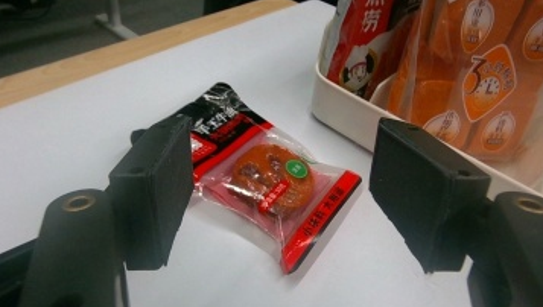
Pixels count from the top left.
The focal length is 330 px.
Find how much deeper pixel (289, 90) is than pixel (140, 233) in this image. Use mm. Use a full sentence.
The camera's distance to pixel (289, 90) is greater than its distance to pixel (140, 233) by 284 millimetres.
From the camera, how far is pixel (441, 266) (mm)? Use a full sentence.
Relative to the camera, pixel (441, 266) sits at a depth of 83 millimetres.
In this photo, does pixel (95, 166) lie less than 100 millimetres from the point the shot was taken from? Yes or no?
No.
Looking at this photo, what's the depth of pixel (195, 23) (mm)? Use a full sentence.
Pixel (195, 23) has a depth from the camera of 473 millimetres.
How far into the scene is pixel (394, 260), counting from the camera (mm)? Use a full sentence.
The camera depth at pixel (394, 260) is 229 millimetres.
